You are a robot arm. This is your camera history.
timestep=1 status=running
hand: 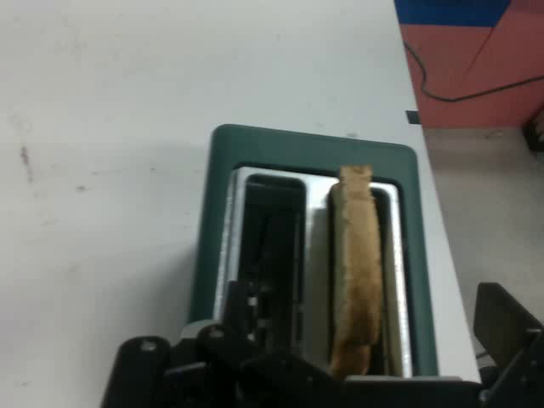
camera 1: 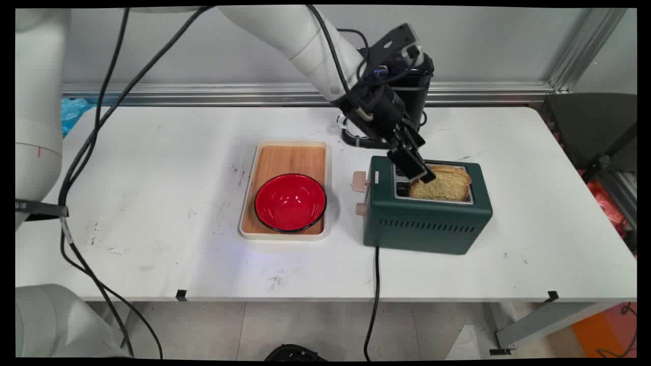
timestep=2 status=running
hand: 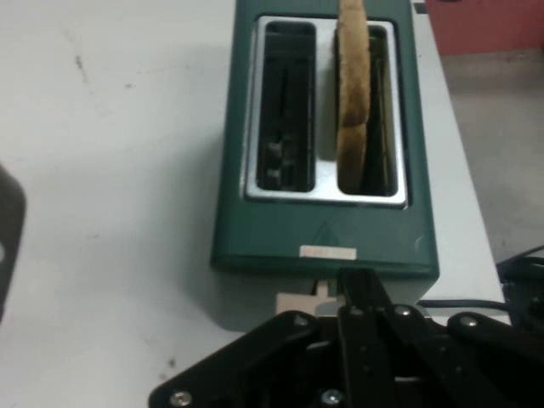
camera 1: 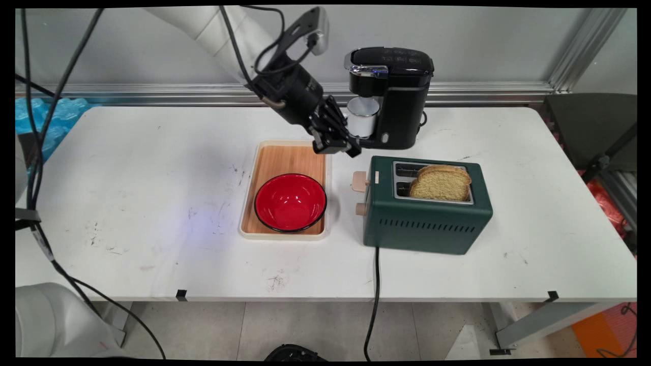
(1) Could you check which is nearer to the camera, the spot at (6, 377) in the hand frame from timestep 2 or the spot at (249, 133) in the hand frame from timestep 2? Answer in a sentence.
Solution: The spot at (249, 133) in the hand frame from timestep 2 is nearer the lens.
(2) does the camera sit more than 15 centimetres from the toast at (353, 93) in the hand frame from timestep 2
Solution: Yes
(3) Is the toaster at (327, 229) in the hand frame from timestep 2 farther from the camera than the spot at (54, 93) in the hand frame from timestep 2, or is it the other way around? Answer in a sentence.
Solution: The spot at (54, 93) in the hand frame from timestep 2, it's more distant.
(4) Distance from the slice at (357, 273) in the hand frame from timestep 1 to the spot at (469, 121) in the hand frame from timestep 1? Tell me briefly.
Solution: Close to 125.5 centimetres.
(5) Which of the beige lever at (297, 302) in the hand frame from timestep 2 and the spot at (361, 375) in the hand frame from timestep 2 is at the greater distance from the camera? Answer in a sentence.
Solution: The beige lever at (297, 302) in the hand frame from timestep 2 is further.
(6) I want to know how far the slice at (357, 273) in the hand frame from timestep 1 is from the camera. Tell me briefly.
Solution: 21.4 centimetres from the camera.
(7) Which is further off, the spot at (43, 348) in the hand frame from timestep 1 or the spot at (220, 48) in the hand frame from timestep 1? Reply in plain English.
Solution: The spot at (220, 48) in the hand frame from timestep 1, I'd say.
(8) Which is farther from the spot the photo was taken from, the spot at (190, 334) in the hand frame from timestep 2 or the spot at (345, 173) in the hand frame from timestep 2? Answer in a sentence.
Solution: It would be the spot at (190, 334) in the hand frame from timestep 2.
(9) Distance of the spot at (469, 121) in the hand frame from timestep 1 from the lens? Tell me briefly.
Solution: Roughly 134.8 centimetres.
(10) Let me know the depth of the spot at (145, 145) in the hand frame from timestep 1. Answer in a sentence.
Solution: It's roughly 48.9 centimetres from the lens.
